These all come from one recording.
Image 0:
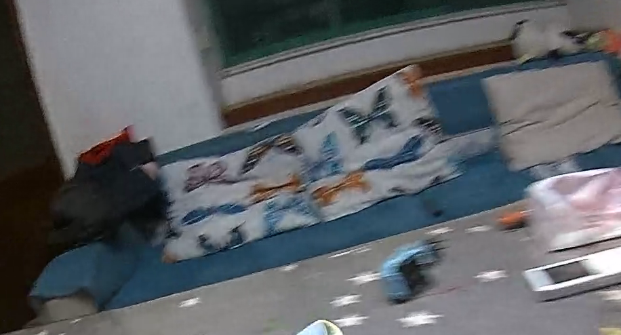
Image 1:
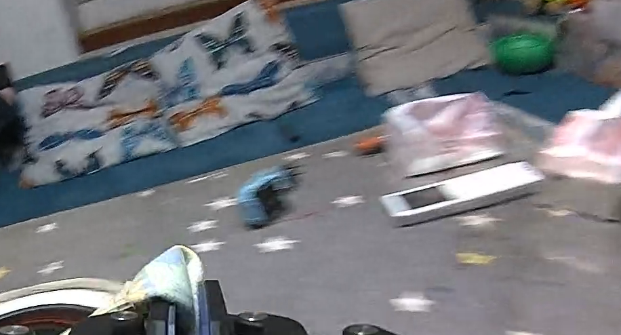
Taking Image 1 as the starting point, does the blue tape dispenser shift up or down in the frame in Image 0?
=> Down.
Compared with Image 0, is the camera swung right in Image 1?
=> Yes.
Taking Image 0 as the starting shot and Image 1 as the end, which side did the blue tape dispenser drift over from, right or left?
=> Right.
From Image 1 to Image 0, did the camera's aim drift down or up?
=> Up.
